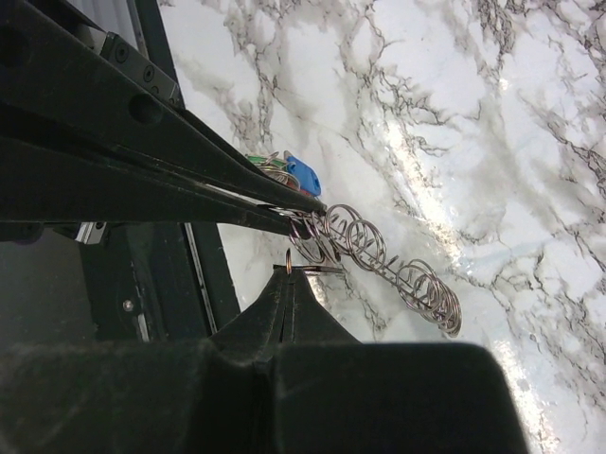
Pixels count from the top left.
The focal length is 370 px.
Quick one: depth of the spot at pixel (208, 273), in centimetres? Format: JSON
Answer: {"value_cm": 35.6}
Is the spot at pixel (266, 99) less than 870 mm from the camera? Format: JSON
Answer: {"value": true}
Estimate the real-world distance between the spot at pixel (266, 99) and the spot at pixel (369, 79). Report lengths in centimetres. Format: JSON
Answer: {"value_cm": 10.3}
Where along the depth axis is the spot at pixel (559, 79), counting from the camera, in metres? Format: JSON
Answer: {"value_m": 0.291}
